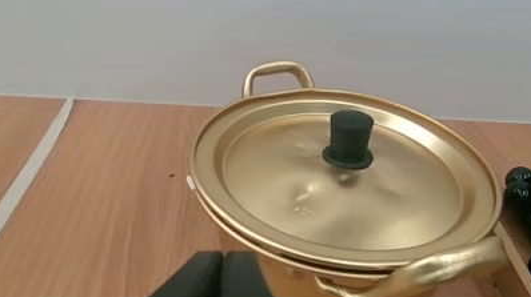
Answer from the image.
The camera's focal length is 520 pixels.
Considering the location of the lid at pixel (374, 189), what displacement along the camera's left/right, up/down and forward/back would the black knob at pixel (347, 152) need to reach it?
Answer:
right by 0.01 meters, down by 0.02 meters, back by 0.01 meters
Is the black knob slimmer than 0.037 meters?
Answer:
yes
